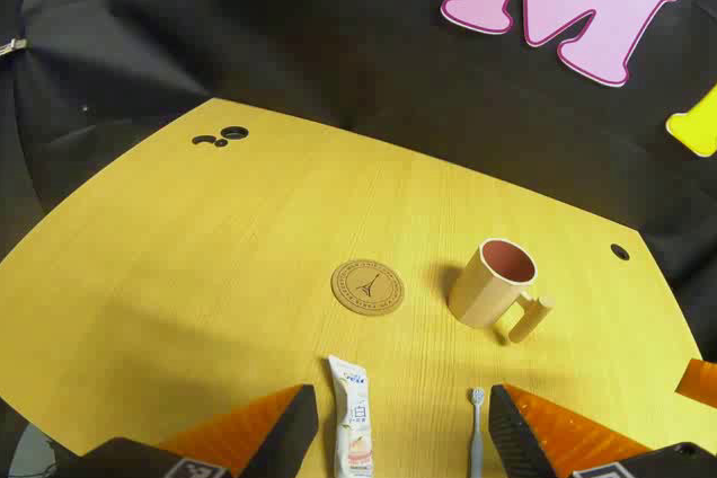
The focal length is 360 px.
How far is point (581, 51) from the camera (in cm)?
50.0
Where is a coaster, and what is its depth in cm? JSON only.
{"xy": [369, 288], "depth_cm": 42.6}
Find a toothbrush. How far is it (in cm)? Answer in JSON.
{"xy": [479, 395], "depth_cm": 34.8}
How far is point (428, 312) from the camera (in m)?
0.429
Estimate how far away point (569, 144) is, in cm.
66.8
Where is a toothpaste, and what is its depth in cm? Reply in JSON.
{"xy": [353, 408], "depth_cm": 27.3}
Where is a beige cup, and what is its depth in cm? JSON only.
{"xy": [494, 282], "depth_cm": 37.3}
